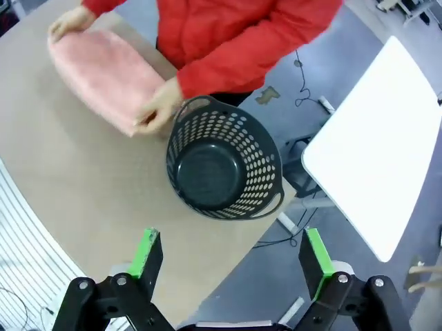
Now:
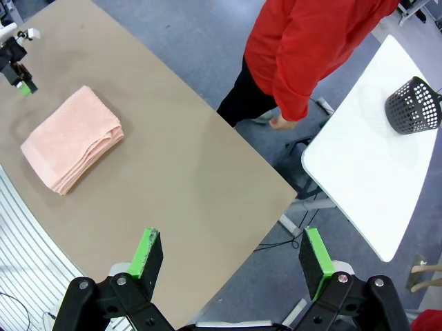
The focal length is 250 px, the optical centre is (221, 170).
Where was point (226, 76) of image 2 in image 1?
hidden
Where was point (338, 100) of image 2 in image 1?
[339, 98]
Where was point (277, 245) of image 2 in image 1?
[276, 242]
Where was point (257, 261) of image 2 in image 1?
[255, 259]
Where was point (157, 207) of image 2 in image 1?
[157, 203]
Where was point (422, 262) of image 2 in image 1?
[419, 263]
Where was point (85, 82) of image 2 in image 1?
hidden
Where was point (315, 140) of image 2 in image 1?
[315, 139]
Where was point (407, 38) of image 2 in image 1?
[409, 39]
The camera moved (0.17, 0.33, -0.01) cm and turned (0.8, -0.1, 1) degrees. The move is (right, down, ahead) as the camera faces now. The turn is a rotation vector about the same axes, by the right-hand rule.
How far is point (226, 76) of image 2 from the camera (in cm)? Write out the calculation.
In image 1: hidden, so can't triangulate
Depth by eye ~ 177.9 cm
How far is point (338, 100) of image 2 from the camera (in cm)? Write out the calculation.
In image 1: (339, 98)
Lens distortion: too large to triangulate
Depth by eye ~ 202.3 cm
